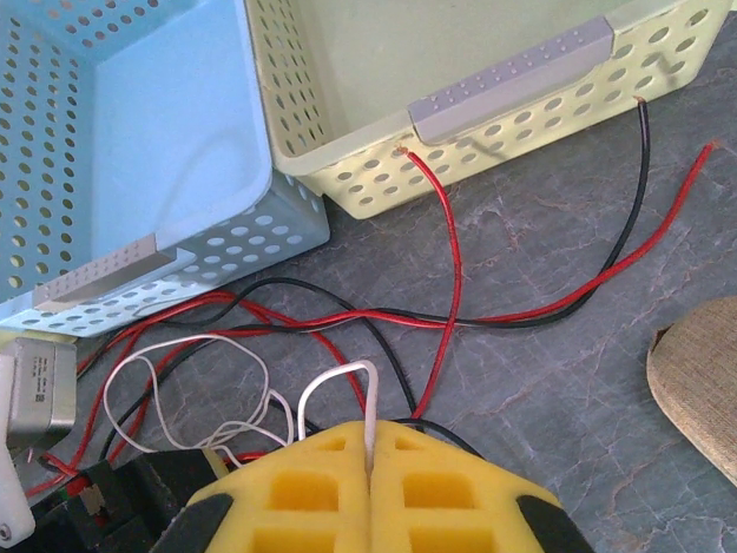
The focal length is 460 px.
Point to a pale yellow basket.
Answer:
(487, 64)

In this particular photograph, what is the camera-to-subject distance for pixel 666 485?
0.188 m

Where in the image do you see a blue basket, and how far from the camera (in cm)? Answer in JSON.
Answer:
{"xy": [170, 135], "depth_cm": 35.7}

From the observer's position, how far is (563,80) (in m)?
0.180

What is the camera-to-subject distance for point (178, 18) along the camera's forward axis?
39.8cm

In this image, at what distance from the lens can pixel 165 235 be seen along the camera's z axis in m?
0.212

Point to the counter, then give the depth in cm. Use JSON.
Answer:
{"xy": [546, 383], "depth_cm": 21.6}

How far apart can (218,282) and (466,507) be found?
0.788 feet

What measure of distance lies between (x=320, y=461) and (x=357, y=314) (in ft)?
0.569

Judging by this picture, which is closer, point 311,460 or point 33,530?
point 311,460

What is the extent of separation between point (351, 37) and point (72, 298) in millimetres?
242

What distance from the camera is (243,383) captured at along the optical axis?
0.274 m

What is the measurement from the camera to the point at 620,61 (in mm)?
194

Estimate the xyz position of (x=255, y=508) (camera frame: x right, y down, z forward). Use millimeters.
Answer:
(-15, 31, 62)

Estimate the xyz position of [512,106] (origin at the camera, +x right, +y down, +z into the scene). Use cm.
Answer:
(6.0, -7.1, 19.1)

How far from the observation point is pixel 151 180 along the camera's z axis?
349mm

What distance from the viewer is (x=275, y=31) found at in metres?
0.268

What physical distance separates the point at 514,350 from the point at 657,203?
0.328 feet

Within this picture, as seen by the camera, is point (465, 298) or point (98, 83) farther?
point (98, 83)

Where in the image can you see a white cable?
(369,400)

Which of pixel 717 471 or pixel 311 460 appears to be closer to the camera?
pixel 311 460
